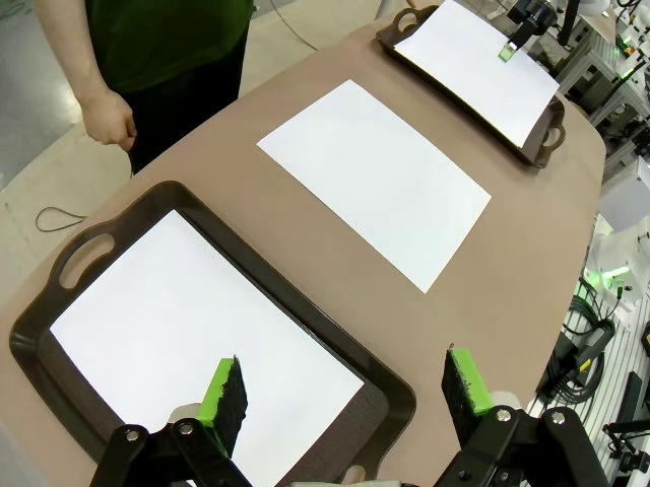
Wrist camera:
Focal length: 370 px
> What is the depth value of the dark brown handled tray at pixel 535,152?
A. 14.3 cm
B. 23.1 cm
C. 60.3 cm
D. 37.3 cm
C
> In the real world, how long is the thin white paper sheet at pixel 389,183?
A. 29.3 cm
B. 50.2 cm
C. 17.2 cm
D. 85.9 cm
A
